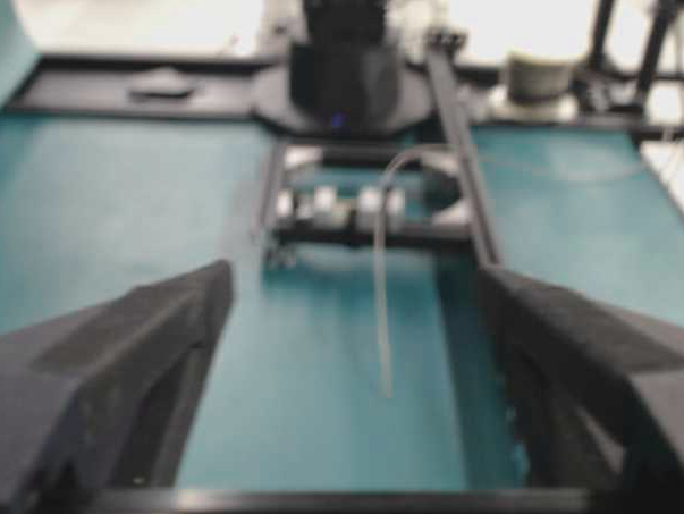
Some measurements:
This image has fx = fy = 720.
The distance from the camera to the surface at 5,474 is 8.8 cm.
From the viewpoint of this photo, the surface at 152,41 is 282.1 cm away.
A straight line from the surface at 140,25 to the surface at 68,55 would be 225.7 cm long.
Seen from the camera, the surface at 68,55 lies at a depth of 89.2 cm.
